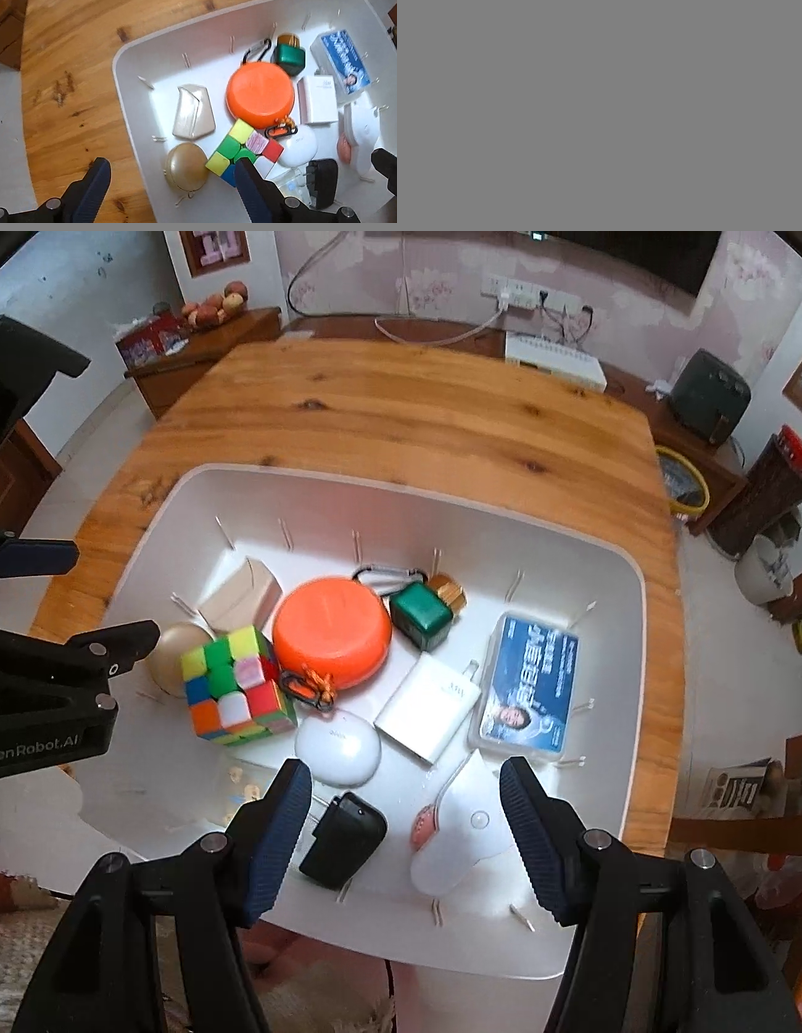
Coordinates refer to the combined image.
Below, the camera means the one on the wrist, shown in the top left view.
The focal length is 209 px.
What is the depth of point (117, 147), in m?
0.260
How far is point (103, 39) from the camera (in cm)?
30.0
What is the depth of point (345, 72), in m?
0.182
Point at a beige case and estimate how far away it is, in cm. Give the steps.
Location: (193, 112)
Edges: (192, 140), (199, 85)
Apparent span = √((199 − 192)² + (140 − 85)²) = 55 px
Physical span ≈ 6.0 cm
Depth = focal length × physical span / apparent span = 209 × 6.0 / 55 = 22.8 cm
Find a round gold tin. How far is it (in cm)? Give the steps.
Location: (186, 167)
Edges: (177, 188), (197, 145)
Apparent span = √((197 − 177)² + (188 − 145)²) = 47 px
Physical span ≈ 4.9 cm
Depth = focal length × physical span / apparent span = 209 × 4.9 / 47 = 21.8 cm
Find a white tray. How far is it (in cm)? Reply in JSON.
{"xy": [136, 97], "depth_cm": 21.1}
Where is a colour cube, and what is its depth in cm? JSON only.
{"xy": [241, 148], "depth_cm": 17.7}
